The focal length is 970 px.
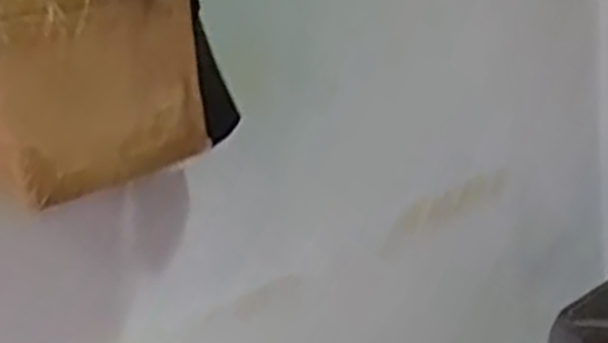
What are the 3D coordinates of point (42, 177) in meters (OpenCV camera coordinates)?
(-0.164, 0.005, 0.640)

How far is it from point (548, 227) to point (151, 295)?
64.1 cm

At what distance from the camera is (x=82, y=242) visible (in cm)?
77.9

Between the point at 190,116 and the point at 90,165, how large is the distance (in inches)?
3.40

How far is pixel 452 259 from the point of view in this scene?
124.2 cm

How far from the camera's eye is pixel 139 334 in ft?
2.725

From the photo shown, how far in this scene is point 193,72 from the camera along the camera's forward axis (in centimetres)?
69.9

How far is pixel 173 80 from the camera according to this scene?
693 millimetres

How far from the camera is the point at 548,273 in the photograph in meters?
1.324

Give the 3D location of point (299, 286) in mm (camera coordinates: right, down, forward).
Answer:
(-3, 115, 962)

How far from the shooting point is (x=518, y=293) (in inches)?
51.62

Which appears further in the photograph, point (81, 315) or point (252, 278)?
point (252, 278)

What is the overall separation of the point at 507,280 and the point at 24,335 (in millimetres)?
723

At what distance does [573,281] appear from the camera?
131.5 cm

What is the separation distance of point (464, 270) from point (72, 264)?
24.37 inches

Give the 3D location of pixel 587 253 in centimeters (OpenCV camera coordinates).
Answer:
(42.3, 12.1, 140.3)

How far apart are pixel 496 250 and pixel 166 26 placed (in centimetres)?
70.3

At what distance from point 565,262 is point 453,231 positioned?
23.1cm

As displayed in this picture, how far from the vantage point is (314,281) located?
3.260 ft
